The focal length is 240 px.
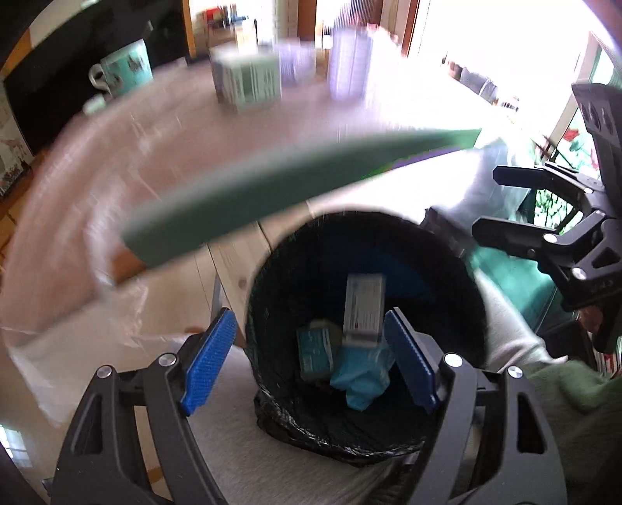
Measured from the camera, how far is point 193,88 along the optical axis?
0.712 feet

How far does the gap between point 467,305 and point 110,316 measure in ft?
1.810

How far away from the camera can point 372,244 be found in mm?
265

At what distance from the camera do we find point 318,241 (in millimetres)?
255

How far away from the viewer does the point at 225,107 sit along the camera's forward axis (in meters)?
0.182

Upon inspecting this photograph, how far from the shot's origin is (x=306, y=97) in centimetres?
19.5

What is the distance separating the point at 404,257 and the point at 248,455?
0.915 ft

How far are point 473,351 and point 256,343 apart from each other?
20.4cm

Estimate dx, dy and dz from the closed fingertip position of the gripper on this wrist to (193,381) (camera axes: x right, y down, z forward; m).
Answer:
(-0.038, 0.007, -0.067)

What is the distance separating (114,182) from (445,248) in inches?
12.06

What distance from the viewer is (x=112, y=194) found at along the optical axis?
4.86 inches

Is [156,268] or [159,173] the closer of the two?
[156,268]

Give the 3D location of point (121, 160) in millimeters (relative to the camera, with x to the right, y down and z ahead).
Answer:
(-158, -79, 144)

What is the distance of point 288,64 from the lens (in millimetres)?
183

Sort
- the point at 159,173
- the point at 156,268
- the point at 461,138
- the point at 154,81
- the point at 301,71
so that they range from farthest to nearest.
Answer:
the point at 154,81
the point at 301,71
the point at 461,138
the point at 159,173
the point at 156,268

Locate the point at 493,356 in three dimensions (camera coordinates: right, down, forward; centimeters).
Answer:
(21.5, 12.0, 19.6)

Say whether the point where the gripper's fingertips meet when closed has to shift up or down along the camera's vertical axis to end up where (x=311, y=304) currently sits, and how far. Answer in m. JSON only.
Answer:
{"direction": "down", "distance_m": 0.033}

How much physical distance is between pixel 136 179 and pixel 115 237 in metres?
0.071

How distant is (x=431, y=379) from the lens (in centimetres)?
6.2

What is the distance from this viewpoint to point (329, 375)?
279 millimetres

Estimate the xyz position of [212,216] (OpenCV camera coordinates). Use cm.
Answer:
(-4.6, -1.8, 10.7)

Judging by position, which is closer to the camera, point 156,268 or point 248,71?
point 156,268

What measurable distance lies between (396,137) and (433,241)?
5.32 inches

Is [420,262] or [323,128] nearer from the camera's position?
[323,128]

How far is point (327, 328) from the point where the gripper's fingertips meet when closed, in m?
0.192

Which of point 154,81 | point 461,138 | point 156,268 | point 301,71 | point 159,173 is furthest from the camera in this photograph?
point 154,81

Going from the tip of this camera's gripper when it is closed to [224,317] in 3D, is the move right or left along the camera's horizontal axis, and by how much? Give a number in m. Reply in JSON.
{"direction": "left", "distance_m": 0.036}
